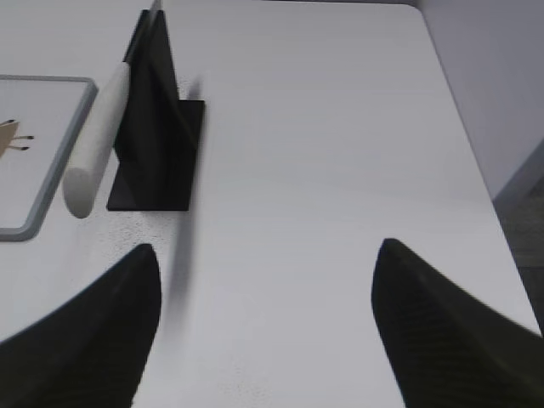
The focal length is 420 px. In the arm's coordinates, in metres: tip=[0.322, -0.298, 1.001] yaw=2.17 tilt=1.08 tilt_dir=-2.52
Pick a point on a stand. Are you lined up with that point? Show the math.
Stand: pixel (157, 128)
Going straight down, the gripper lands: below the image
Gap right in the image ≈ -0.107 m
Gap up in the image ≈ 0.234 m
Image right, in the arm's axes = (cos(yaw), sin(yaw)) = (cos(2.17), sin(2.17)) = (-0.564, 0.826)
Image up, in the arm's axes = (-sin(yaw), cos(yaw)) = (-0.826, -0.564)
Move = gap right * image right + gap up * image up = -0.107 * (-0.564, 0.826) + 0.234 * (-0.826, -0.564) = (-0.133, -0.220) m
Goal = tip + move = (0.322, -0.298) + (-0.133, -0.220) = (0.189, -0.518) m
Distance to move = sqrt((-0.133)^2 + (-0.220)^2) = 0.257 m
Lined up (within 0.02 m)? 0.257 >= 0.02, so no
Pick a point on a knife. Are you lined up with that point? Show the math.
Knife: pixel (96, 144)
Going straight down, the gripper lands: below the image
Gap right in the image ≈ -0.111 m
Gap up in the image ≈ 0.132 m
Image right, in the arm's axes = (cos(yaw), sin(yaw)) = (cos(2.17), sin(2.17)) = (-0.564, 0.826)
Image up, in the arm's axes = (-sin(yaw), cos(yaw)) = (-0.826, -0.564)
Move = gap right * image right + gap up * image up = -0.111 * (-0.564, 0.826) + 0.132 * (-0.826, -0.564) = (-0.046, -0.166) m
Goal = tip + move = (0.322, -0.298) + (-0.046, -0.166) = (0.276, -0.464) m
Distance to move = sqrt((-0.046)^2 + (-0.166)^2) = 0.172 m
Lined up (within 0.02 m)? 0.172 >= 0.02, so no
